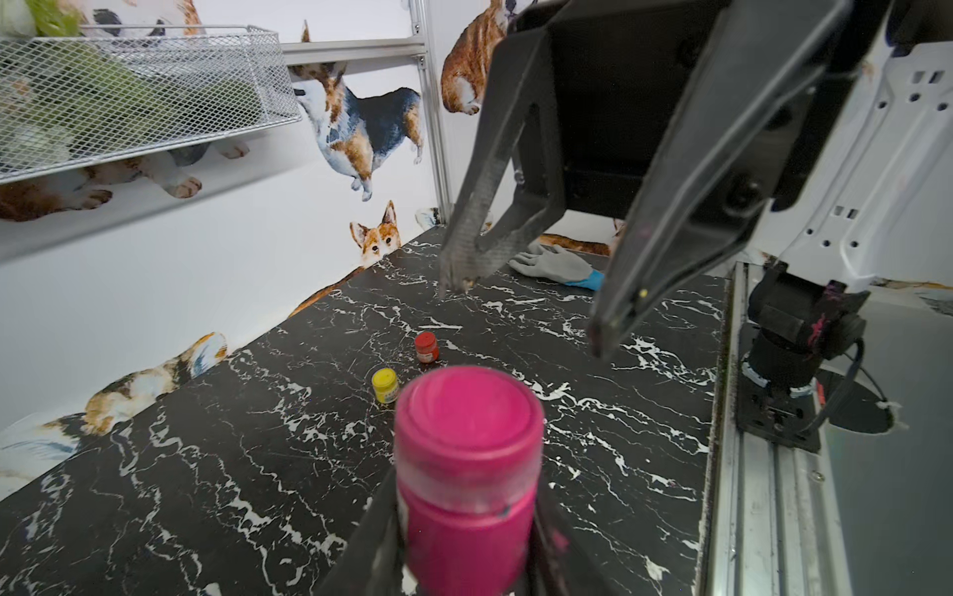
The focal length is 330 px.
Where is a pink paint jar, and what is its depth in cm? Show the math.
Position in the image: (468, 427)
Edge pixels: (397, 480), (536, 483)
Size in pixels = √((536 - 397)² + (483 - 480)²) = 139 px
Actual size ≈ 2.7 cm
Distance = focal length · actual size / size in pixels = 330 · 2.7 / 139 = 6.4 cm
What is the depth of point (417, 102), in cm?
87.0
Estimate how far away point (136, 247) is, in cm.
50.2
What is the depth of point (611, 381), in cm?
46.2
